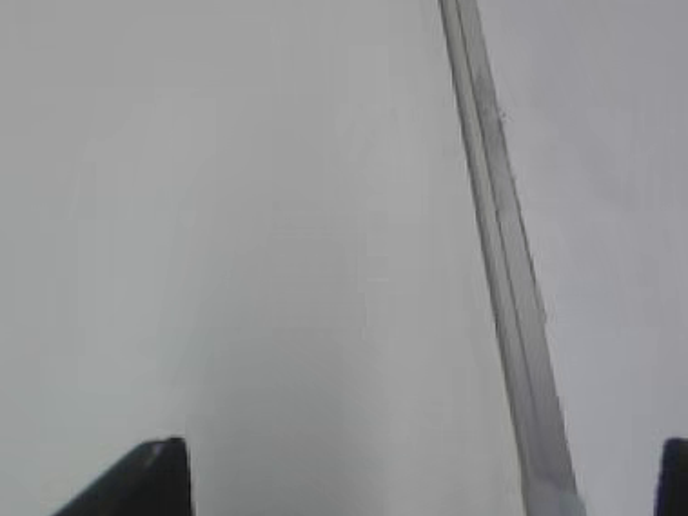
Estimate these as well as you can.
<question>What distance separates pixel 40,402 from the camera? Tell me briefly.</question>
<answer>I'd estimate 403mm.</answer>
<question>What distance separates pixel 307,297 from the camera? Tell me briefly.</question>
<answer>I'd estimate 414mm.</answer>
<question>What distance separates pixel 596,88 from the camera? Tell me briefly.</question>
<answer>I'd estimate 448mm.</answer>
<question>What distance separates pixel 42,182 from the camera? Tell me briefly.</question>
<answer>I'd estimate 472mm.</answer>
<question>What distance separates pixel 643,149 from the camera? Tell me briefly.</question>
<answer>I'd estimate 424mm.</answer>
